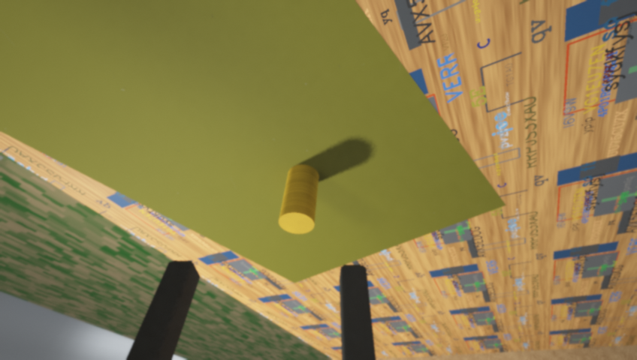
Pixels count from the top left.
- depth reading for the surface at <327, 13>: 19.6 cm.
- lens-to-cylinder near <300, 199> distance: 26.4 cm.
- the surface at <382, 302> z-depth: 52.1 cm.
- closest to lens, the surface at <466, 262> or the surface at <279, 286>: The surface at <466, 262>.
